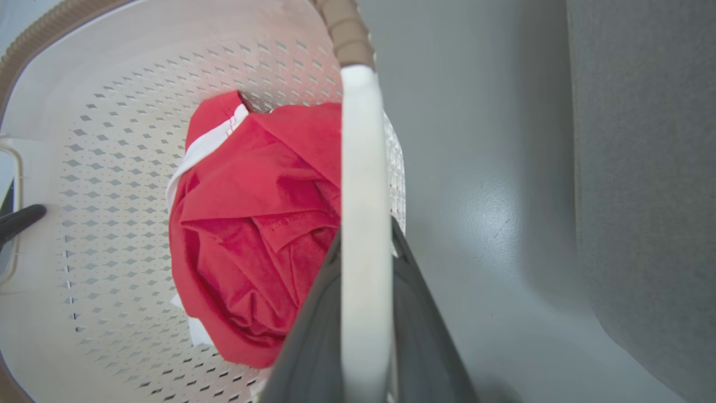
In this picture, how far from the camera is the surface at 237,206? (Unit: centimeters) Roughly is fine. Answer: 17 cm.
